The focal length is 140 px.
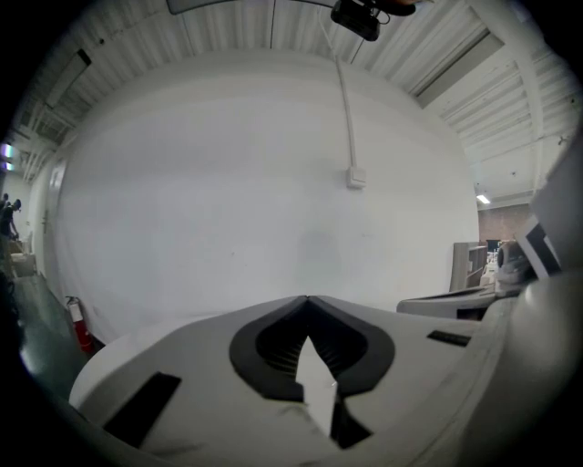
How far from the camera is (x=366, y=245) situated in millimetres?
596

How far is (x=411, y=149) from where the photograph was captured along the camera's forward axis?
69.0 cm

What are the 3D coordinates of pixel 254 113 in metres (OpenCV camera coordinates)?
(-0.215, -0.575, 0.538)

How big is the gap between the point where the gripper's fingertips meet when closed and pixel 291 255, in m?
0.434

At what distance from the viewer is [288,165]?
1.821ft

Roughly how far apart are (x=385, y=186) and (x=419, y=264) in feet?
1.675

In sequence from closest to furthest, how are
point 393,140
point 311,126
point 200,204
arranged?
1. point 200,204
2. point 311,126
3. point 393,140

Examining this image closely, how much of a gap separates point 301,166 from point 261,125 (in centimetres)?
28.3

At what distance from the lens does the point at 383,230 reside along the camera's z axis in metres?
0.617

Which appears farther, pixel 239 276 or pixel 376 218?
pixel 376 218

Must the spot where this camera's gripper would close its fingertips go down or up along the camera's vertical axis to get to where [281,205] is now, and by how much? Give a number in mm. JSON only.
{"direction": "up", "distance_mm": 153}

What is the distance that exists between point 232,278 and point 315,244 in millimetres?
358

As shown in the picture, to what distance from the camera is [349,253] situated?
581mm

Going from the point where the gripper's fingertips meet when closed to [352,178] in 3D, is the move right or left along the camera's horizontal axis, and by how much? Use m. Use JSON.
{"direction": "right", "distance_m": 0.231}

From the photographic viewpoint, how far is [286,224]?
543 millimetres

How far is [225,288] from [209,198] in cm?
36.7

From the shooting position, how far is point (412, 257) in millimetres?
640

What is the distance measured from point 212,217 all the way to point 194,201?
112 millimetres

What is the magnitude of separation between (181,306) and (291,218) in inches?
23.49

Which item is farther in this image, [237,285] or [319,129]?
[319,129]

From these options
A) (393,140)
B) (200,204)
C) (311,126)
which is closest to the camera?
(200,204)

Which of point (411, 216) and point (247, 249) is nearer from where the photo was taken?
point (247, 249)

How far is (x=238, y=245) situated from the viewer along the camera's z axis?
19.83 inches

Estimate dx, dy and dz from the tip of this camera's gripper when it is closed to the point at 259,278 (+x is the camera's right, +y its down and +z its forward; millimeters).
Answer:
(-161, 136, 400)

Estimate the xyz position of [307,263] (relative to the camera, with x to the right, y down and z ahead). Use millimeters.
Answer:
(37, 134, 549)

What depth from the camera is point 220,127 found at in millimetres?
509

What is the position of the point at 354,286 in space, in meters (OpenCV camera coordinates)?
(0.257, 0.258, 0.574)
